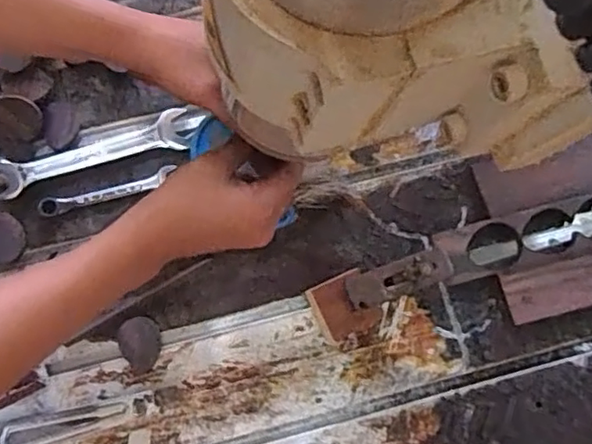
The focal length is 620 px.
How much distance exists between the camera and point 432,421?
56.3 centimetres

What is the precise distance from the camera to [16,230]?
0.537m

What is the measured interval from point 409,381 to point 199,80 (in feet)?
1.064

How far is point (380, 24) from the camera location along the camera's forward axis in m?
0.215

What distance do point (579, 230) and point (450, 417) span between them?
0.212 metres

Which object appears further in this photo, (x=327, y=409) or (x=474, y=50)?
(x=327, y=409)

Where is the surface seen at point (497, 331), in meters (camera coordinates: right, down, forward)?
(0.178, 0.097, 0.583)

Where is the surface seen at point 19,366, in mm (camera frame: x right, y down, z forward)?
(-175, 92, 380)

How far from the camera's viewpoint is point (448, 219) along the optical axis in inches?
23.45

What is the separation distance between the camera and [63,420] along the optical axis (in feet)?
1.681

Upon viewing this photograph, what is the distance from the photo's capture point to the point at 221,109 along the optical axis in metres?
0.422

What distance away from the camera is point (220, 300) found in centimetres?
55.6

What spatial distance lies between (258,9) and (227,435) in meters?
0.413

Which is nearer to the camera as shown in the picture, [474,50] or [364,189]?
[474,50]

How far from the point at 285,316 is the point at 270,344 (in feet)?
0.091

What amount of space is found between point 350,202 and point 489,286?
144 millimetres

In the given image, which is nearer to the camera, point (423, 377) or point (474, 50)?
point (474, 50)

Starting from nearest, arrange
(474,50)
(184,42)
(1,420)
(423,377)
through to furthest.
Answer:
(474,50) → (184,42) → (1,420) → (423,377)

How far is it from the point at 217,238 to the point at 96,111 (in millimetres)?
224

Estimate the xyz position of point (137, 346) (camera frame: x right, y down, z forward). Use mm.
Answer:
(-140, 110, 538)

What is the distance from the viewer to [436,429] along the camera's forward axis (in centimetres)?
56.2

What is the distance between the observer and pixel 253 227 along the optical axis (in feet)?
1.436

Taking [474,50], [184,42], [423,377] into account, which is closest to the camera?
[474,50]
